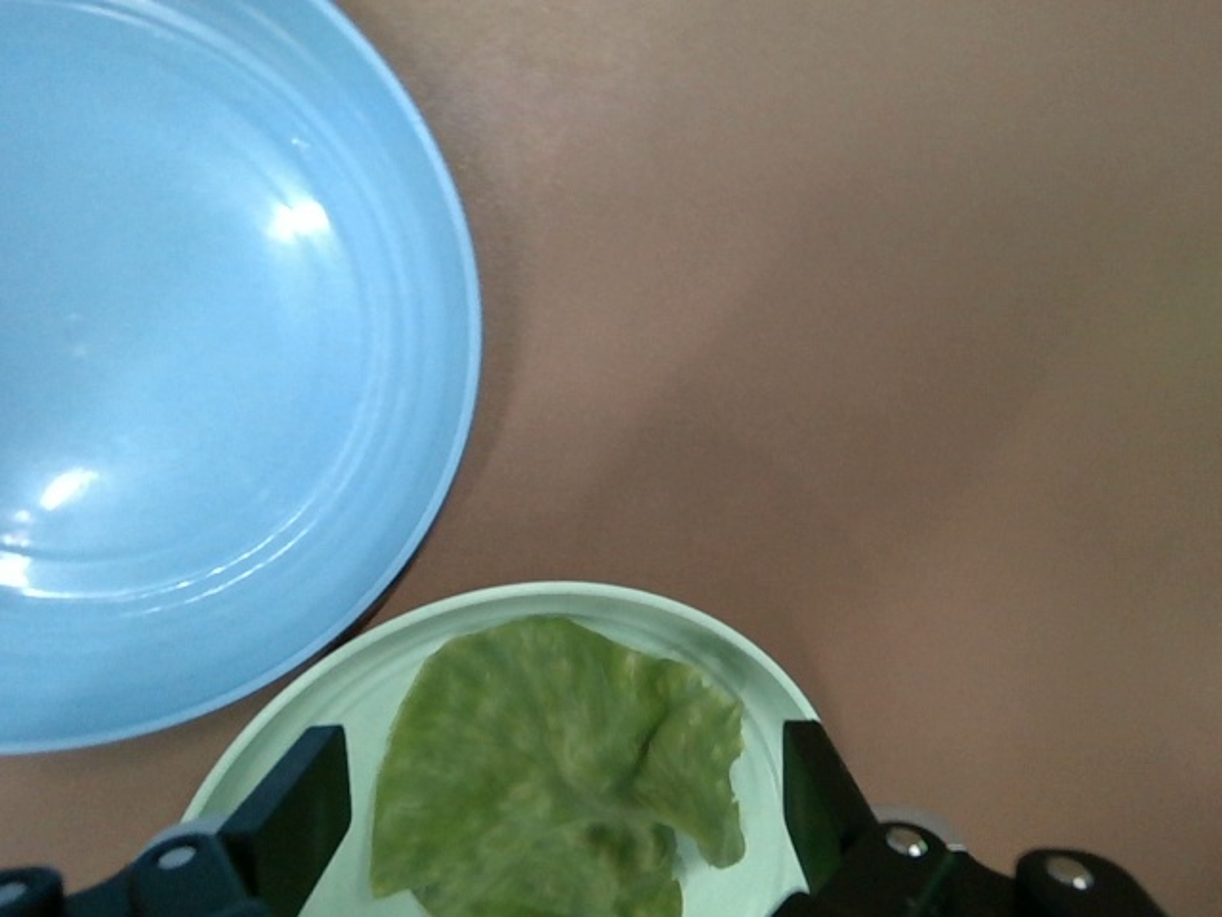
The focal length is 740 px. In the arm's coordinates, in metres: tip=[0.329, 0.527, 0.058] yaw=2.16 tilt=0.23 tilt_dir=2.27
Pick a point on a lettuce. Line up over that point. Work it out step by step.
Lettuce: at (554, 753)
Where the gripper would land: (540, 664)
Offset right in the image ~ 0.003 m
Offset up in the image ~ -0.025 m
Image right, in the arm's axes = (cos(yaw), sin(yaw)) = (cos(2.16), sin(2.16)) = (-0.556, 0.831)
Image up, in the arm's axes = (-sin(yaw), cos(yaw)) = (-0.831, -0.556)
Move = offset right * image right + offset up * image up = 0.003 * (-0.556, 0.831) + (-0.025) * (-0.831, -0.556) = (0.019, 0.016) m
New position = tip + move = (0.329, 0.527) + (0.019, 0.016) = (0.348, 0.543) m
Length of the move = sqrt(0.019**2 + 0.016**2) = 0.025 m
Lined up already (within 0.02 m)? 0.025 >= 0.02, so no
